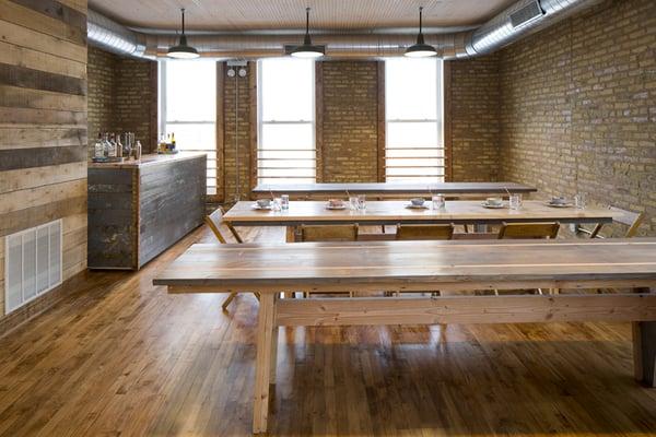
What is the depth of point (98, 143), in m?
6.469
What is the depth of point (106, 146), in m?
6.543
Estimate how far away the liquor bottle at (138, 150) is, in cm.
699.2
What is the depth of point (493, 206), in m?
5.340
